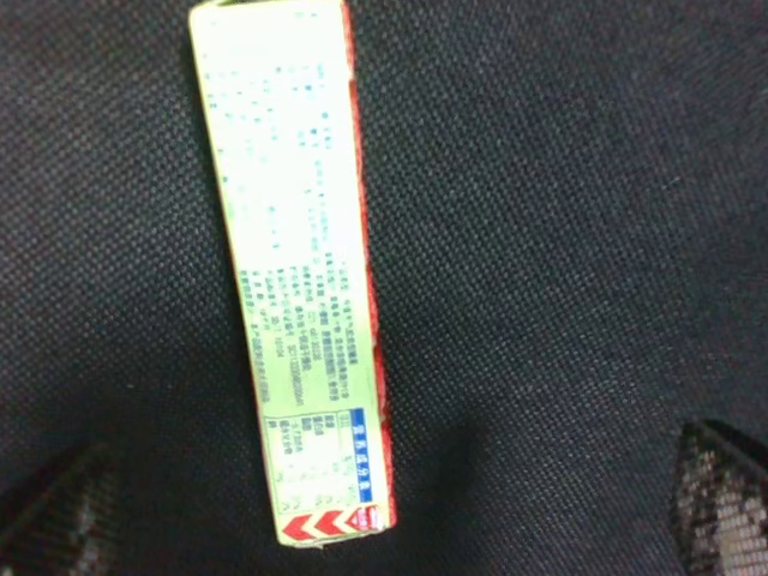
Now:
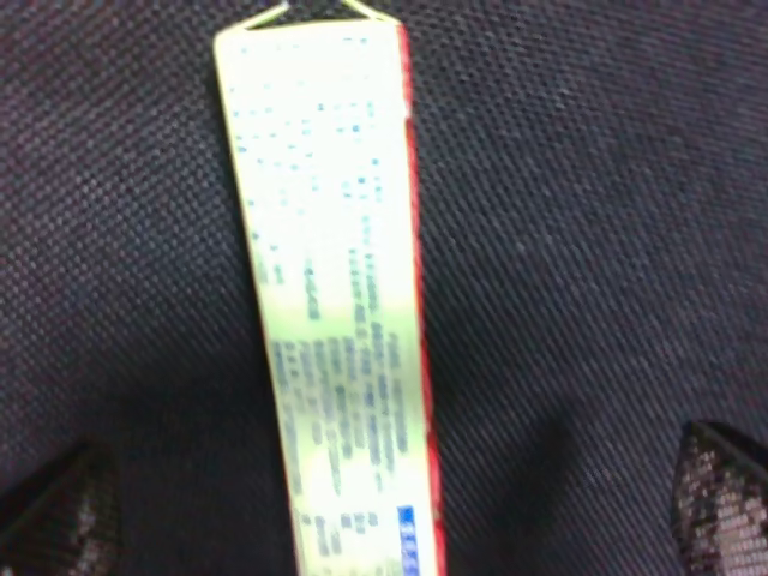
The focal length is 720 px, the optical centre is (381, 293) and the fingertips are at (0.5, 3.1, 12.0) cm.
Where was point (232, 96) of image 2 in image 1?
[204, 61]
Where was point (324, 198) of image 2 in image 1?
[283, 147]
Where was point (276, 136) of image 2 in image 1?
[242, 93]
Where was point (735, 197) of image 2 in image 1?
[630, 150]
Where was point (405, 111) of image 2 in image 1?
[349, 73]
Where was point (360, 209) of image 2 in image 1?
[313, 155]
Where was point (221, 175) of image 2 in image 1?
[193, 131]
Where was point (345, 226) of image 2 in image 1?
[300, 171]
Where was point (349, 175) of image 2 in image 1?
[303, 127]
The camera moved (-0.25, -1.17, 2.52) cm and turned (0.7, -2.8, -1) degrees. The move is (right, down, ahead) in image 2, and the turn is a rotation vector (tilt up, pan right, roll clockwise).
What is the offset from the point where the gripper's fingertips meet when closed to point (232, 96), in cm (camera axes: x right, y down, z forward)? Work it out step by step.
Same point in image 1: (204, 61)
Lens distortion: small, but the shift is too small to rely on once the turn is undone
Estimated depth ~ 11.3 cm
Right of the camera = (x - centre x) * depth / focal length = (232 - 381) * 11.3 / 720 = -2.3 cm
Down from the camera = (y - centre y) * depth / focal length = (96 - 293) * 11.3 / 720 = -3.1 cm
From the fingertips = (right, down, depth) - fingertips = (-2.3, -3.1, 11.3) - (0.5, 3.1, 12.0) = (-2.8, -6.2, -0.7) cm
Between the fingers? no
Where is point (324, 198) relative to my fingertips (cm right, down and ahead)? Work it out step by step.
Same point in image 1: (283, 147)
Lens distortion: small
With the camera's turn undone = (283, 147) rotated by (-0.7, 2.8, 1) degrees = (321, 156)
Shift in y = 156 - 198 = -42 px
Pixels from centre = 156 - 293 = -137 px
Depth = (focal length * move down - pixels from centre * move ahead) / shift = (720 * (-1.17) - (-137) * 2.52) / (-42) = (-842.4 - (-345.24)) / (-42) = -497.16 / (-42) = 11.8 cm
Right of the camera = (x - centre x) * depth / focal length = (324 - 381) * 11.8 / 720 = -0.9 cm
Down from the camera = (y - centre y) * depth / focal length = (198 - 293) * 11.8 / 720 = -1.6 cm
From the fingertips = (right, down, depth) - fingertips = (-0.9, -1.6, 11.8) - (0.5, 3.1, 12.0) = (-1.4, -4.7, -0.2) cm
Between the fingers? no
